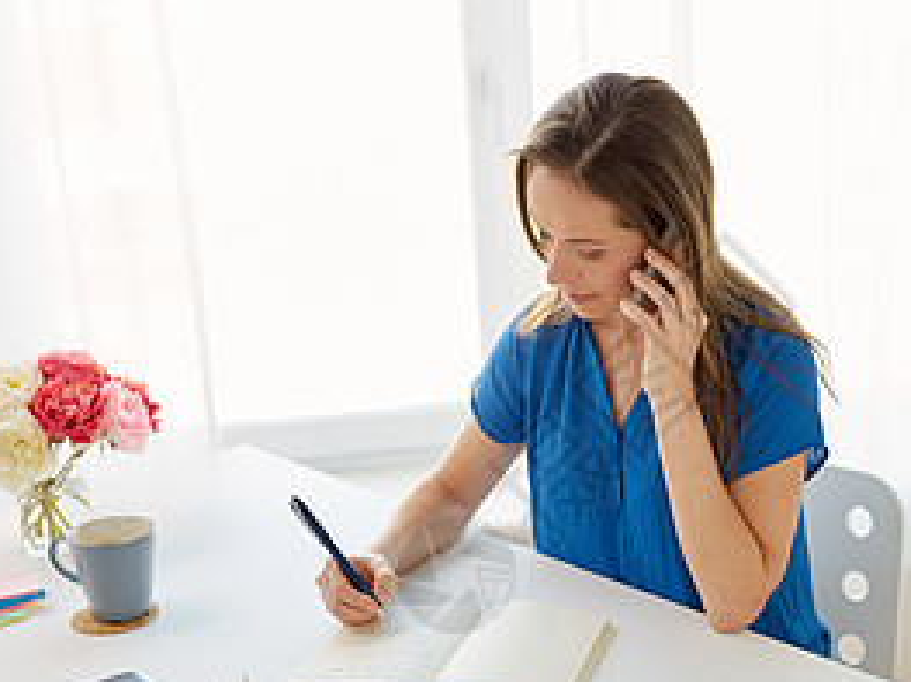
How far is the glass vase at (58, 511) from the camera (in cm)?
183.2
